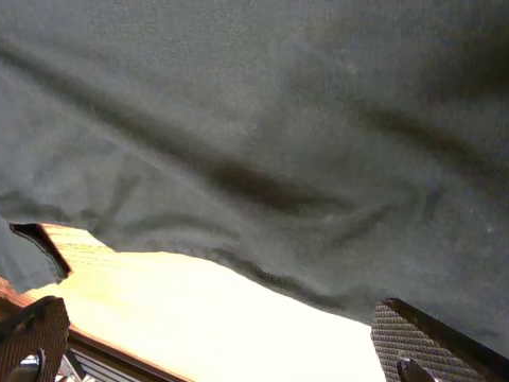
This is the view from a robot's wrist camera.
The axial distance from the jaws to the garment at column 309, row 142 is 8 cm.
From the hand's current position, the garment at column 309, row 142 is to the right.
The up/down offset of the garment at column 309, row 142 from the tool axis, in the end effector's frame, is 3 cm up.
